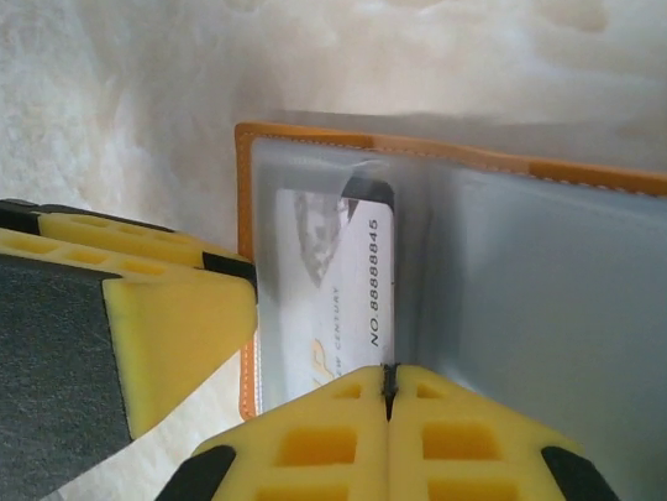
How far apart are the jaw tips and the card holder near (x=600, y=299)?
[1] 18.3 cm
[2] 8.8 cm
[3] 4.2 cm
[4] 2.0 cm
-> 3
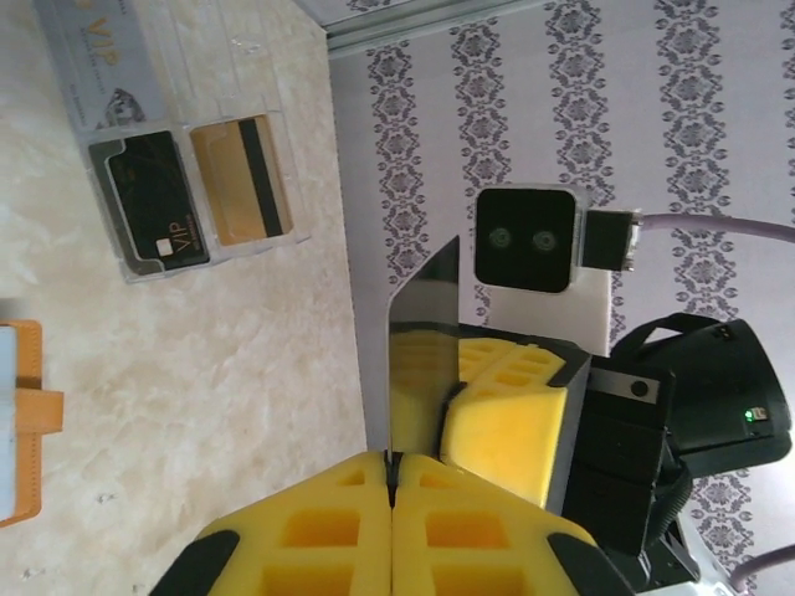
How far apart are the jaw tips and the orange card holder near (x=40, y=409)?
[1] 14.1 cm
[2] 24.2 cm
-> 2
